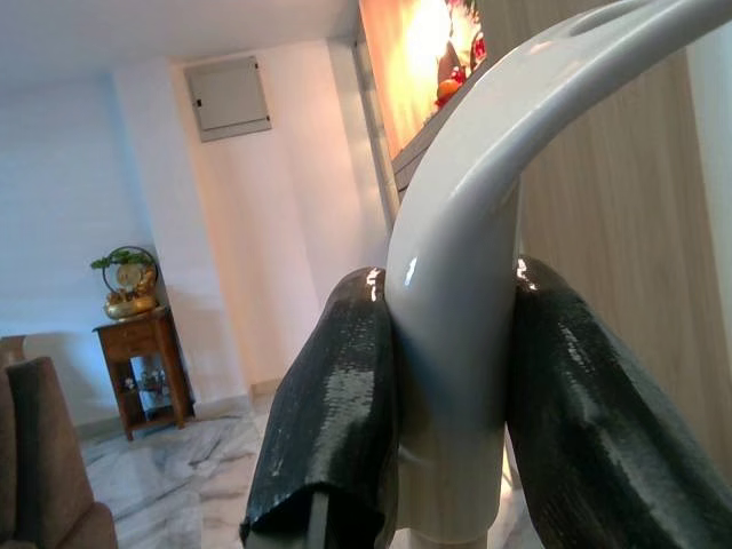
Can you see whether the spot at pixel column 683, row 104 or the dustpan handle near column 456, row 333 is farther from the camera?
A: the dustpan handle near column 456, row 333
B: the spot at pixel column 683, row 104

B

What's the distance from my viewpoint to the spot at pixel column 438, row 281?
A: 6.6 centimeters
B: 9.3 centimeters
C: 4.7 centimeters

A

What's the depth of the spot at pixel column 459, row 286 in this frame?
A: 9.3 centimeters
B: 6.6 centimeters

B

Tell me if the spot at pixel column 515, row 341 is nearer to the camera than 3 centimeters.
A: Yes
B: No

B

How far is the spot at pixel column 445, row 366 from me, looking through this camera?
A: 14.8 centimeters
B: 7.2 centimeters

B

